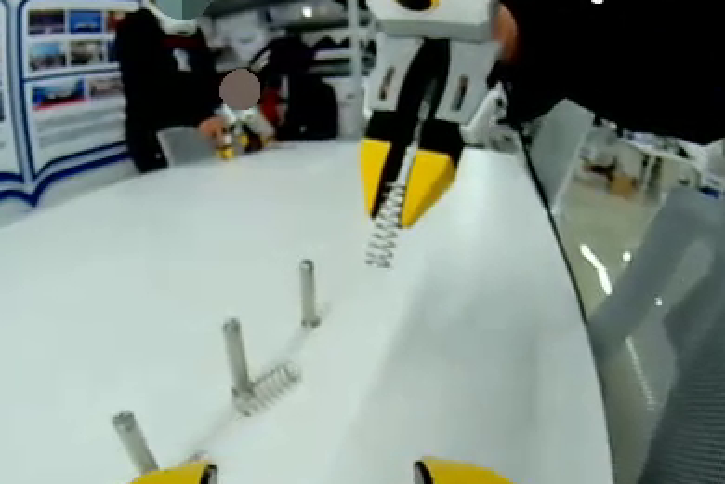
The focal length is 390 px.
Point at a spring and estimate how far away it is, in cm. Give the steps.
Location: (385, 228)
Edge pixels: (376, 267), (397, 185)
Size in pixels = √((397 - 376)² + (267 - 185)²) = 85 px
Real size ≈ 5.0 cm
Depth = focal length · real size / size in pixels = 390 · 5.0 / 85 = 22.9 cm
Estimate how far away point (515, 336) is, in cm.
30.2
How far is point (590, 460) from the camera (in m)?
0.176
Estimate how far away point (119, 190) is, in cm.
99.8
